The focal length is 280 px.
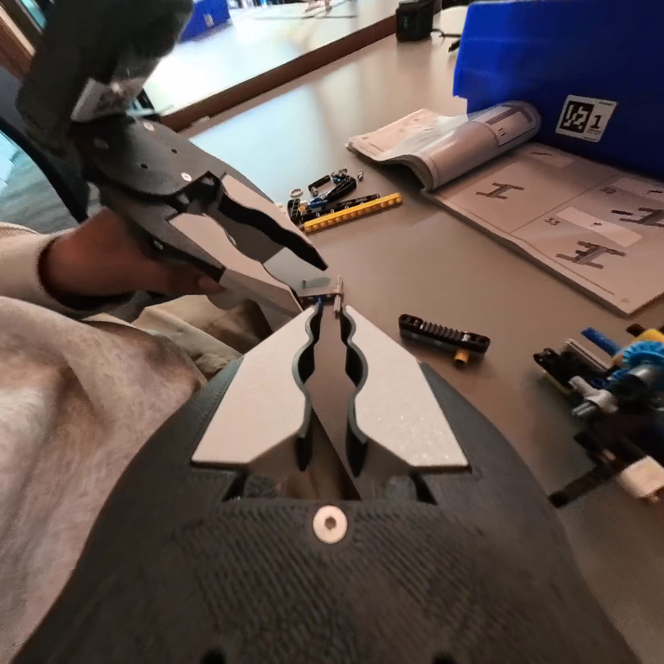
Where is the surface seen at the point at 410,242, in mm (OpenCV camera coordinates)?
(70, -80, 248)

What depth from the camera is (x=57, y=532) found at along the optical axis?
121 mm

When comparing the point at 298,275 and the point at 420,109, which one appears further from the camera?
the point at 420,109

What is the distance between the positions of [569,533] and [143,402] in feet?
0.746

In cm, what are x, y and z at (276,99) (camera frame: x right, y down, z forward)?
(-11.6, -48.4, 58.1)

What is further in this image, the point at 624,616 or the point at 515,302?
the point at 515,302

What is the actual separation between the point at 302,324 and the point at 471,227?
8.11 inches

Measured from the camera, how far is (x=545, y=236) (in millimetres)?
212

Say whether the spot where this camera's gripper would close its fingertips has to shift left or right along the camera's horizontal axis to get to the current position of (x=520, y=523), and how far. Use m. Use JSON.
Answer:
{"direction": "right", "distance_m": 0.036}

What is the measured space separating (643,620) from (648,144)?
0.309m

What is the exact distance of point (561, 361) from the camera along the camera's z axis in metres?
0.141

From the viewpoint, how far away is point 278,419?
2.91 inches

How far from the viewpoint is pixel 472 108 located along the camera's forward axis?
327 mm

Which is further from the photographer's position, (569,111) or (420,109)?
(420,109)

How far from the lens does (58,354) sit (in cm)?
16.2

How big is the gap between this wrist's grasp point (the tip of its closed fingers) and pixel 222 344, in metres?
0.132

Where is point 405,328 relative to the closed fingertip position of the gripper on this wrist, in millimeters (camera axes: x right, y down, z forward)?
(49, 12, 34)

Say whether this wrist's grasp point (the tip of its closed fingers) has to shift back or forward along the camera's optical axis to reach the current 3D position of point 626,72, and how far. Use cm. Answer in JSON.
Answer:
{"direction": "forward", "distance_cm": 5.4}

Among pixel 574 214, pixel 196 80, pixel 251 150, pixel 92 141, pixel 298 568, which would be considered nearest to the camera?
pixel 298 568

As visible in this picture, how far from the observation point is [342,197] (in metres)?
0.315

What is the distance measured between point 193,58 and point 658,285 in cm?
142.2

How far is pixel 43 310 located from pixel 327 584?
0.224 meters

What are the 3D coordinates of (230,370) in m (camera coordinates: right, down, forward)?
(-0.033, 0.012, 0.090)

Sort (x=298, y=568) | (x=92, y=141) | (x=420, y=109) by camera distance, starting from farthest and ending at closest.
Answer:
(x=420, y=109), (x=92, y=141), (x=298, y=568)

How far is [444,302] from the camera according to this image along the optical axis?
20.4cm

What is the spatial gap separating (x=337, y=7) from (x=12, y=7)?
1.453m

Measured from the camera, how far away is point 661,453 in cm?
10.4
